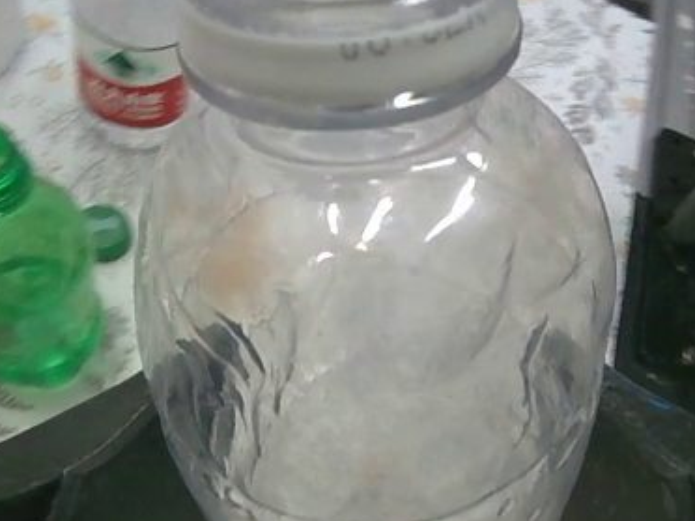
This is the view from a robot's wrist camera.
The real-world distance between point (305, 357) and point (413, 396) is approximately 1 cm.
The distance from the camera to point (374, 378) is 7 cm.
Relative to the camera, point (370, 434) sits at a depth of 7 cm.
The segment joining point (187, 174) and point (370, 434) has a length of 3 cm.
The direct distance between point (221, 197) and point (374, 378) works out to 2 cm.
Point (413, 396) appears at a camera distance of 7 cm.
